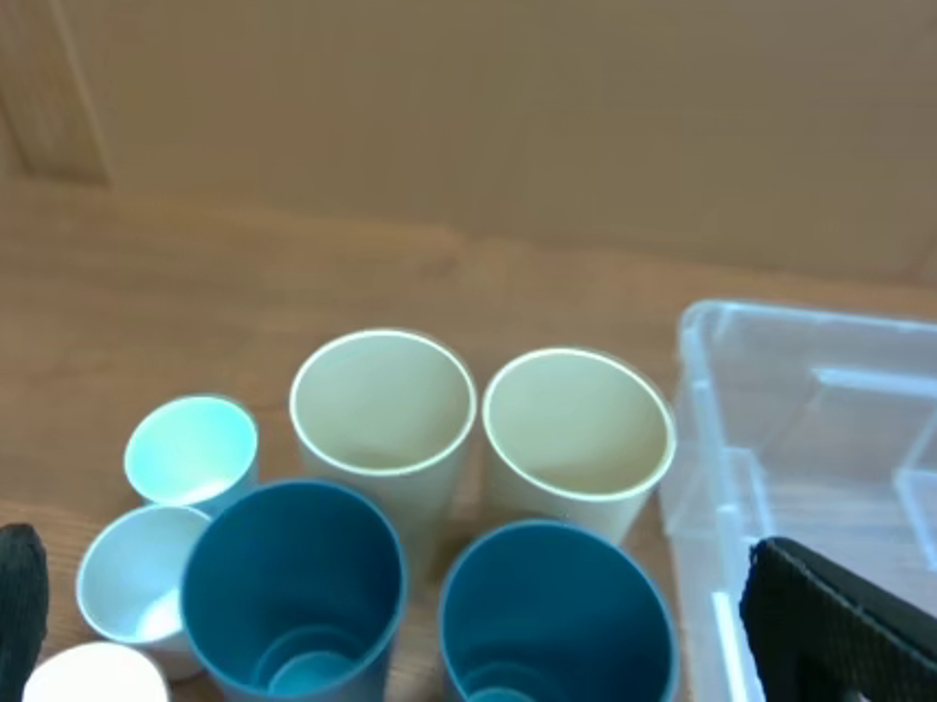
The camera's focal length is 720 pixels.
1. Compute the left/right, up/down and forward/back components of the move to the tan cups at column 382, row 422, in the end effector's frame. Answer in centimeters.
It's 1.2 centimeters to the left, 17.8 centimeters down and 28.6 centimeters forward in the gripper's frame.
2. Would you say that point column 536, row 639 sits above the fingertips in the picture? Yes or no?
No.
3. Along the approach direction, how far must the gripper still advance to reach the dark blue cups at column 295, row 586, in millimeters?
Around 196 millimeters to go.
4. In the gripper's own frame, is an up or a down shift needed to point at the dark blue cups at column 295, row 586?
It's down in the gripper's frame.
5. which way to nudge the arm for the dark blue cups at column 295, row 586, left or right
Left, I think.
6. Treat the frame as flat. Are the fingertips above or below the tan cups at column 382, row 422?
The fingertips appear below the tan cups at column 382, row 422 in the frame.
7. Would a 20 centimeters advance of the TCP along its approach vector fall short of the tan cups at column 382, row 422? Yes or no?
Yes.
